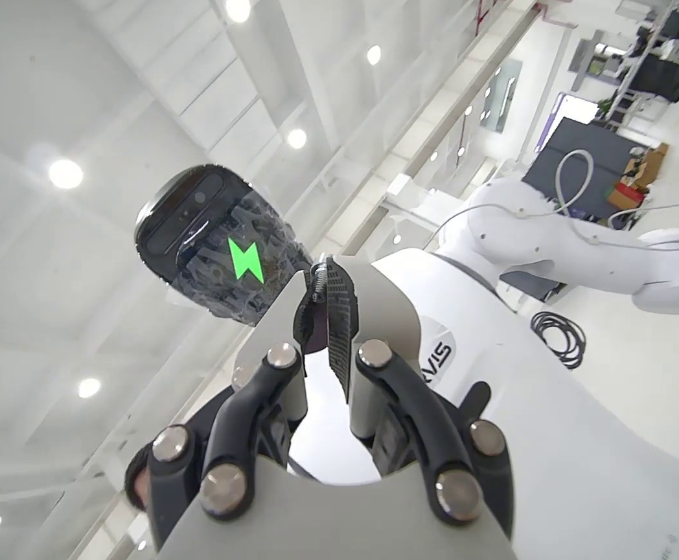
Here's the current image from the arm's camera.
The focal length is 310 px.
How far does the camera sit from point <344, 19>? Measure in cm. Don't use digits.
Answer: three hundred forty-nine centimetres
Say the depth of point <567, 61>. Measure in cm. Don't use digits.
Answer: four hundred seventy-five centimetres
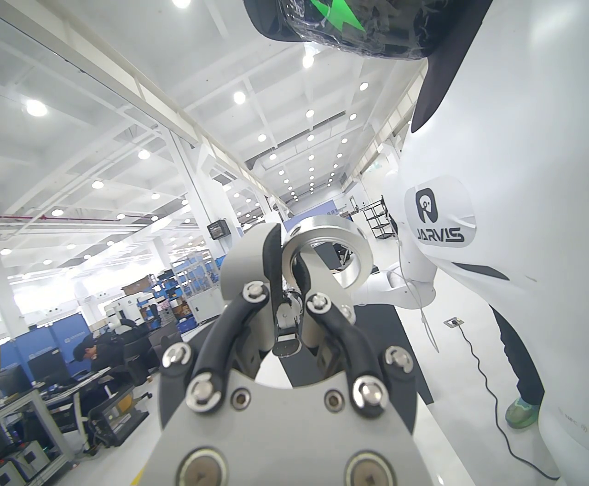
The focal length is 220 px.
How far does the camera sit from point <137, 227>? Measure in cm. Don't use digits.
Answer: six hundred forty-five centimetres
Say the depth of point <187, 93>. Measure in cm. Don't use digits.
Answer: three hundred fifty-five centimetres
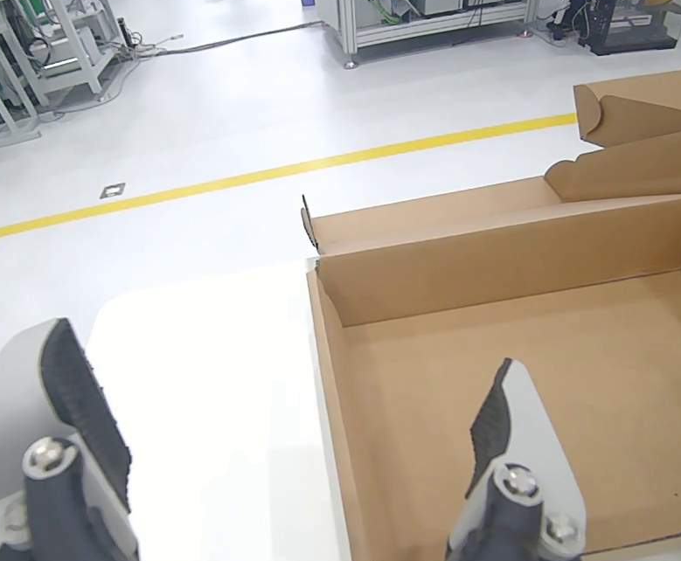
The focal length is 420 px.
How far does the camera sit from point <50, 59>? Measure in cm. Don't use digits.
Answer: three hundred seven centimetres
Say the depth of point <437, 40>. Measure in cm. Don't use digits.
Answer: three hundred nine centimetres
